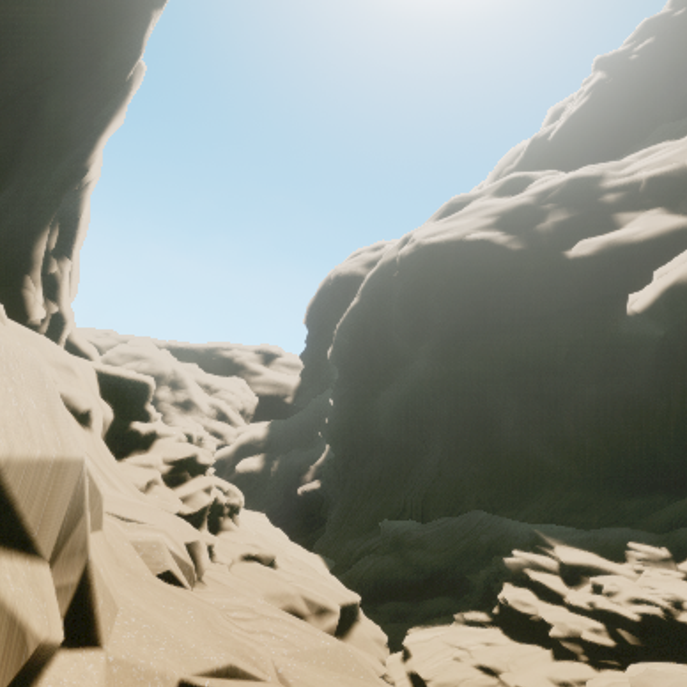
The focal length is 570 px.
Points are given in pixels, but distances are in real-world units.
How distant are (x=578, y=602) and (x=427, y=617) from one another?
6.81m

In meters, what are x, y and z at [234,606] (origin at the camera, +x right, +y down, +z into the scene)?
(-0.85, 2.06, 4.18)

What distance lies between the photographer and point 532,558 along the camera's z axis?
69.7ft

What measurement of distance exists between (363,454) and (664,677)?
40.9 m

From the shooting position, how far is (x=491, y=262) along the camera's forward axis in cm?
4242

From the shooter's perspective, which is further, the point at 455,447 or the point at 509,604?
the point at 455,447

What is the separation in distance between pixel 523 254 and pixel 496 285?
2743 mm

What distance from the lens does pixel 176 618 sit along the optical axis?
3.09m

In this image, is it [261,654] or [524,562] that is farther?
[524,562]

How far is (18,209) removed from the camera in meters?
20.2

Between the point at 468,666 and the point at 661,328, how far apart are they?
1879 cm

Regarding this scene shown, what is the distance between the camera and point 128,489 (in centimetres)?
812

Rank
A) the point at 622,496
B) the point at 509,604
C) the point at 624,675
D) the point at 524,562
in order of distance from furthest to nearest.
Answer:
1. the point at 622,496
2. the point at 524,562
3. the point at 509,604
4. the point at 624,675

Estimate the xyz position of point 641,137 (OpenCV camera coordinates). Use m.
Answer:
(28.54, -19.78, 62.97)

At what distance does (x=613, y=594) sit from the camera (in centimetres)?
1869

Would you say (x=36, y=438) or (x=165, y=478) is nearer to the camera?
(x=36, y=438)

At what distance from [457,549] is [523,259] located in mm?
21351

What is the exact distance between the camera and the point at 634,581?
19.7 m

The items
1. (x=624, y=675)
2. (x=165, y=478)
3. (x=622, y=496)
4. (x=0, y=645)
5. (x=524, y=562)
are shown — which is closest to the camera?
(x=0, y=645)

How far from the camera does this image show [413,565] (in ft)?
91.8

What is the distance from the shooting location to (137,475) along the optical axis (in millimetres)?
9672

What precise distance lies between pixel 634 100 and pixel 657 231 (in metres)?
33.8

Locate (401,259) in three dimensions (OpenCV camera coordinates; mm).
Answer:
(4657, -7135, 52166)
